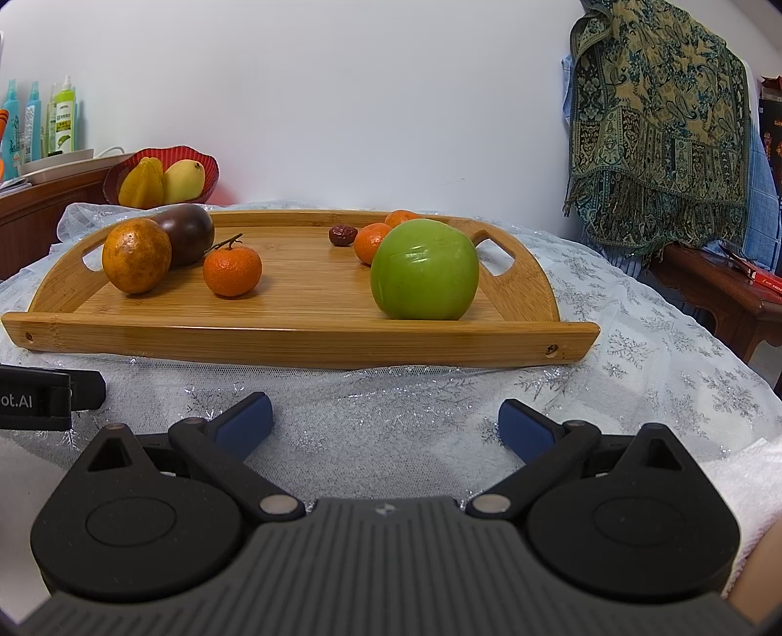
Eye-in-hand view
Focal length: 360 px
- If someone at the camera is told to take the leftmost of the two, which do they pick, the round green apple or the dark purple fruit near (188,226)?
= the dark purple fruit
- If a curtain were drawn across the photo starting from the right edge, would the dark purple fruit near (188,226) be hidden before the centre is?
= no
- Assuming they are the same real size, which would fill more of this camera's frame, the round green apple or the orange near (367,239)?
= the round green apple
